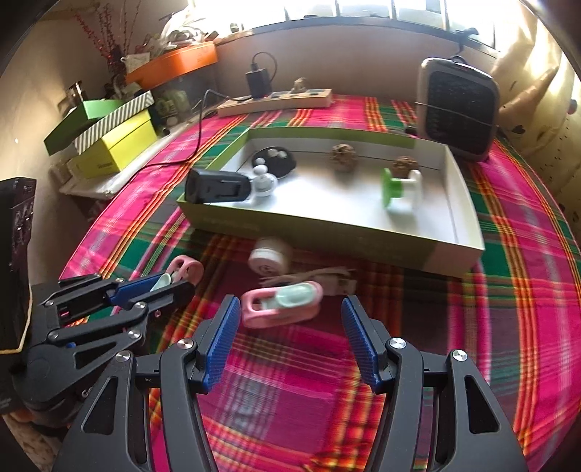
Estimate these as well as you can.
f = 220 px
**Question:** From the camera's point of view, is pixel (470, 329) more than 4 centimetres away?
A: Yes B: No
**Answer:** A

**Question:** Is it the case that pixel (431, 195) lies farther from the camera than pixel (348, 410)?
A: Yes B: No
**Answer:** A

**Question:** how far is it pixel (470, 329) to pixel (348, 410)
A: 3 centimetres B: 10 centimetres C: 6 centimetres
**Answer:** B

**Question:** Pixel (123, 387) is how far from the camera?
A: 9 centimetres B: 5 centimetres C: 13 centimetres D: 6 centimetres
**Answer:** B

**Question:** From where this photo was taken, how far away is pixel (213, 95)?
A: 6 centimetres B: 26 centimetres C: 12 centimetres D: 55 centimetres
**Answer:** D

